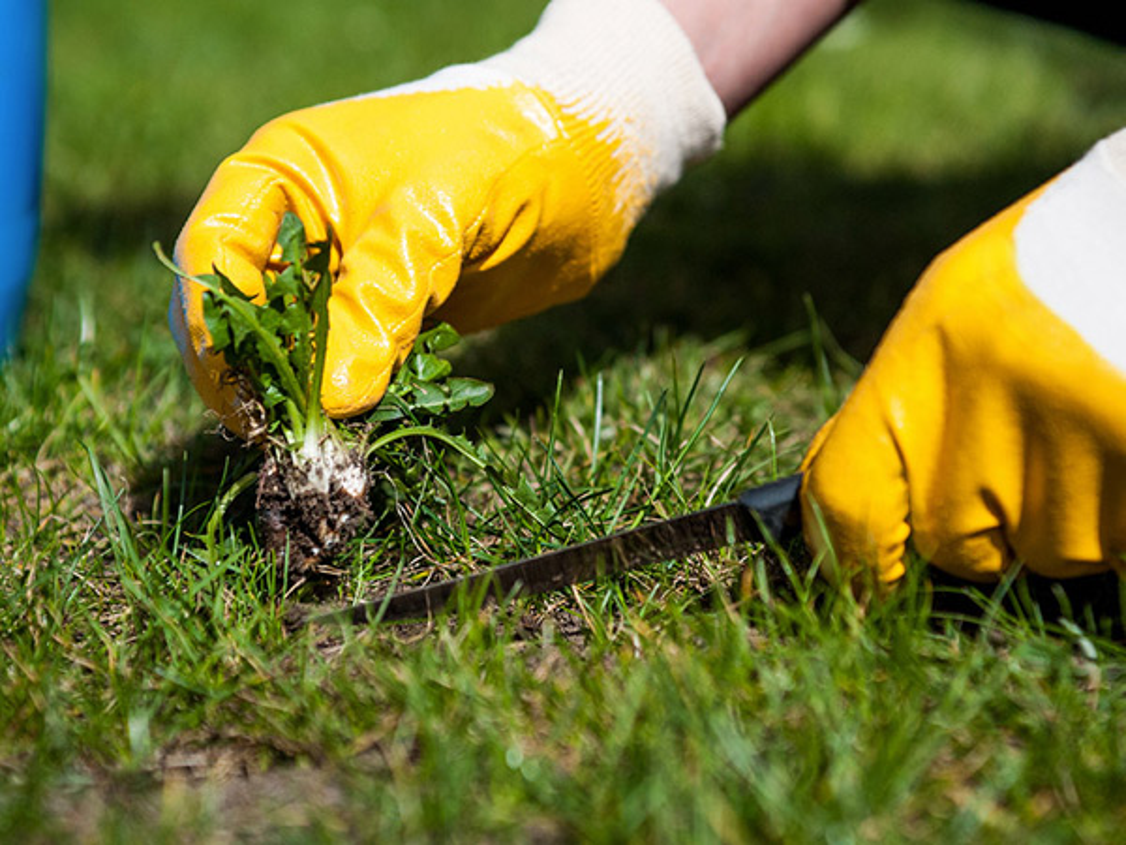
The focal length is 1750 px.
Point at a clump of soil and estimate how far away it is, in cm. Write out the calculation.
Position in the image: (312, 506)
Edges: (299, 577), (325, 440)
Span in the image = √((325 − 299)² + (577 − 440)²) = 139 px
Real span ≈ 4.2 cm
Distance = focal length × real span / span in the image = 1750 × 4.2 / 139 = 52.9 cm
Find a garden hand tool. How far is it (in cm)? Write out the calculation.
Position in the image: (605, 554)
Edges: (316, 618), (796, 506)
Span in the image = √((796 − 316)² + (618 − 506)²) = 493 px
Real span ≈ 14.9 cm
Distance = focal length × real span / span in the image = 1750 × 14.9 / 493 = 52.9 cm
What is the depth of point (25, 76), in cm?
68.1
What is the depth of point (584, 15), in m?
0.625
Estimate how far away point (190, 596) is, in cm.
51.5
